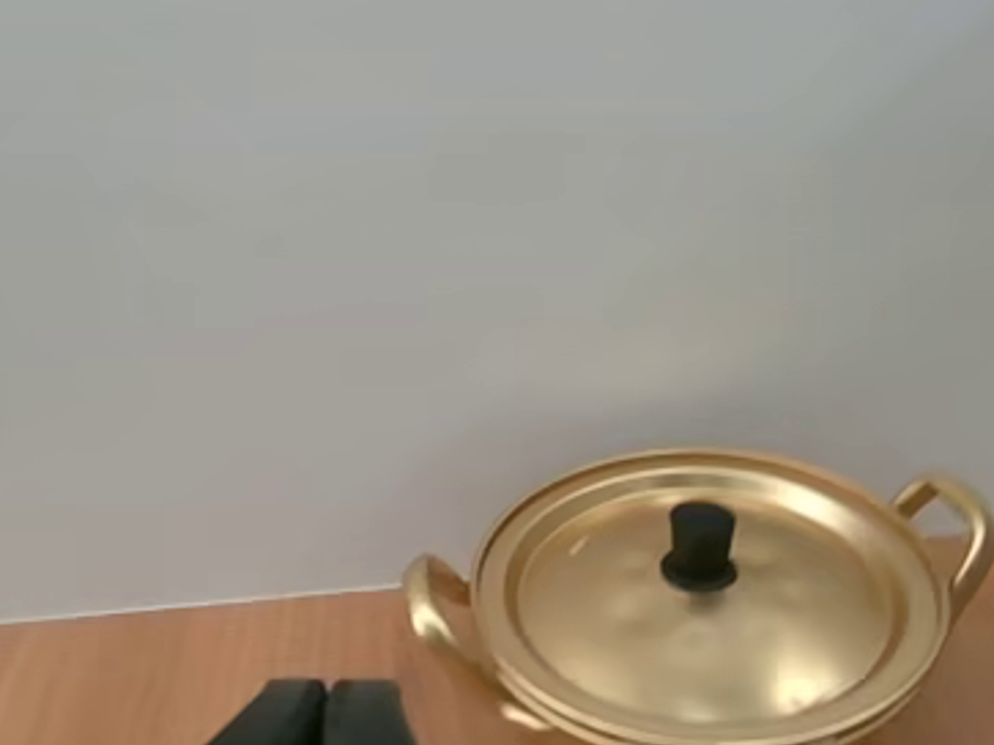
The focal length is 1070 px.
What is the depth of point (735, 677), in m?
0.353
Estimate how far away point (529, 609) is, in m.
0.394
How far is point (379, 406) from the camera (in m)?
0.469
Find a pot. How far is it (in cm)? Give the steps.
Position in the image: (705, 625)
Edges: (410, 614), (927, 674)
Size in the image = √((927 − 410)² + (674 − 614)²) = 520 px
Actual size ≈ 17.3 cm
Distance = focal length × actual size / size in the image = 1070 × 17.3 / 520 = 35.6 cm
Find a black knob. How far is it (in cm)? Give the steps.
Position in the image: (696, 562)
Edges: (698, 502), (698, 590)
Size in the image = 590 − 502 = 88 px
Actual size ≈ 3.2 cm
Distance = focal length × actual size / size in the image = 1070 × 3.2 / 88 = 38.9 cm
